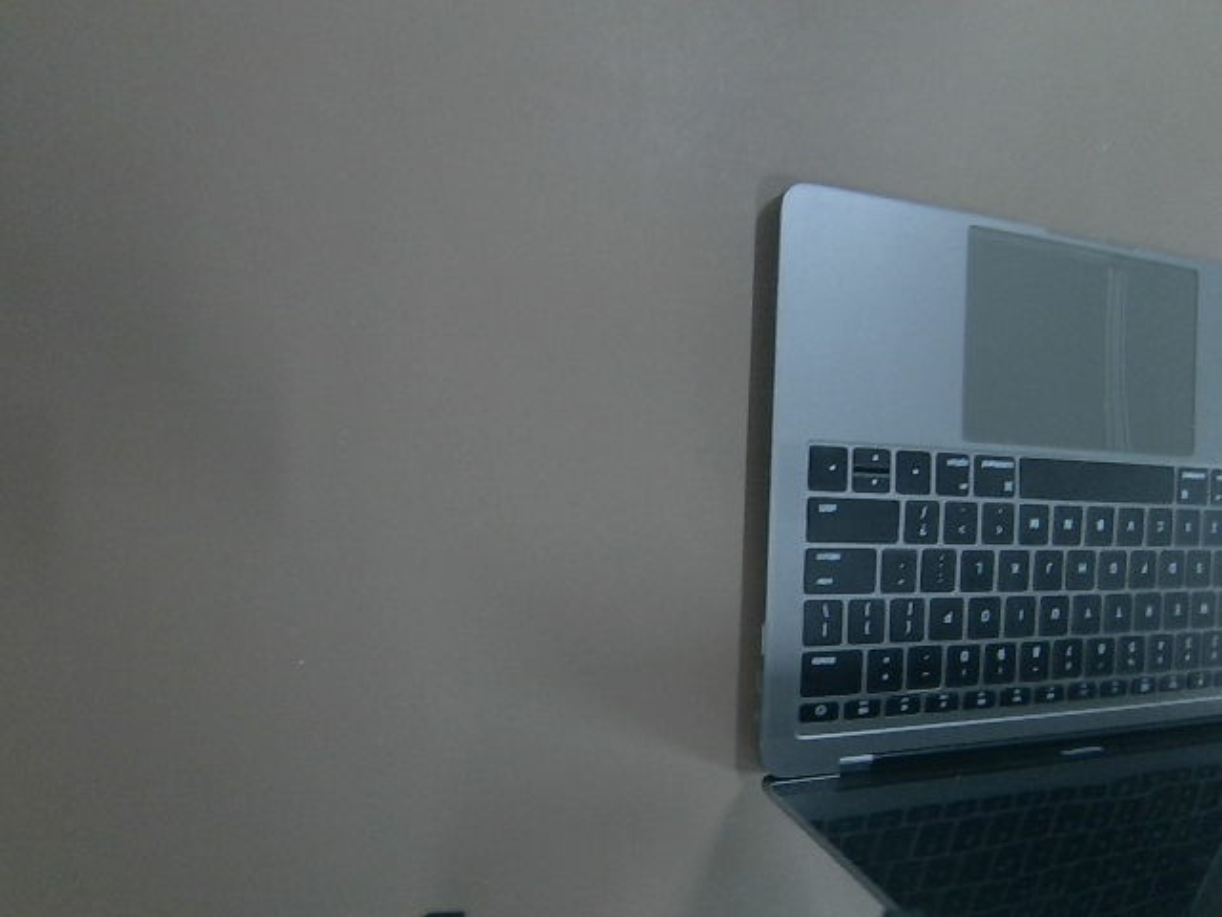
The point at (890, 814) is 3.6 centimeters above the table.
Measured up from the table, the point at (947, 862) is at 6.5 centimeters.
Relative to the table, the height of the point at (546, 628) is 0.0 centimeters.
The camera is 27.5 centimeters above the table.
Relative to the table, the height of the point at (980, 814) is 4.3 centimeters.
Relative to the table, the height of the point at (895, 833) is 4.6 centimeters.
